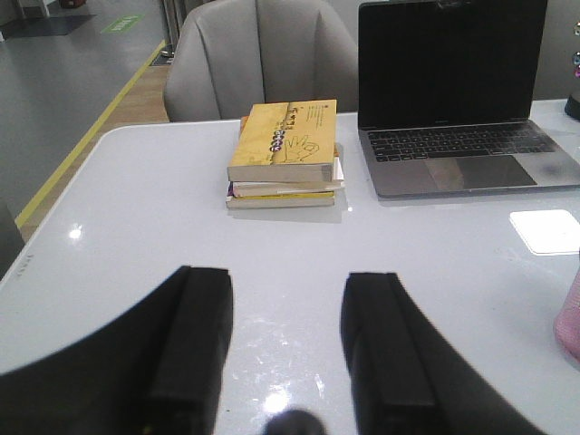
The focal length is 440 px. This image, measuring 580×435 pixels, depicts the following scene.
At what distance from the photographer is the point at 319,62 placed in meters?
1.070

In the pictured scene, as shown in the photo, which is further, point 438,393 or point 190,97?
point 190,97

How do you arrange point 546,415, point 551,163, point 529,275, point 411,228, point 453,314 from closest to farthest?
point 546,415 → point 453,314 → point 529,275 → point 411,228 → point 551,163

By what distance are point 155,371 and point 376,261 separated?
468mm

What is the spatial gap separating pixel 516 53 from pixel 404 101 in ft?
0.632

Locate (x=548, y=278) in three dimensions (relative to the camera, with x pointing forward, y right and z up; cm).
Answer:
(49.1, 28.2, -8.9)

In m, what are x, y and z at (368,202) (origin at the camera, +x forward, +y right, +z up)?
(0.624, 0.109, -0.007)

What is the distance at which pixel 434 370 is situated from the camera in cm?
7.8

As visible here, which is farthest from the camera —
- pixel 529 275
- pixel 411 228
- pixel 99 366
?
pixel 411 228

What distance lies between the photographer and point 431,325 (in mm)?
91

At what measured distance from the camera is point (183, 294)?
101 millimetres

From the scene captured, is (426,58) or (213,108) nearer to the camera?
(426,58)

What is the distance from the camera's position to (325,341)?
1.440ft

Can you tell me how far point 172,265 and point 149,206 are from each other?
14.1 centimetres

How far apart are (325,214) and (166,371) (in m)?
0.534

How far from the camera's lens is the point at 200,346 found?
85mm

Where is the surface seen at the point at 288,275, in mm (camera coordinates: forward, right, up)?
(516, -2, -91)

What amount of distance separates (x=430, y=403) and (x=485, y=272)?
1.571 feet

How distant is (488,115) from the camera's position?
78.6 cm

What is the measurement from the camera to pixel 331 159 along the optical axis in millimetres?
592

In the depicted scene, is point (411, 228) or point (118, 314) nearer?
point (118, 314)

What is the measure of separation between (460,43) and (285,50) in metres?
0.462

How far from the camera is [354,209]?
24.11 inches
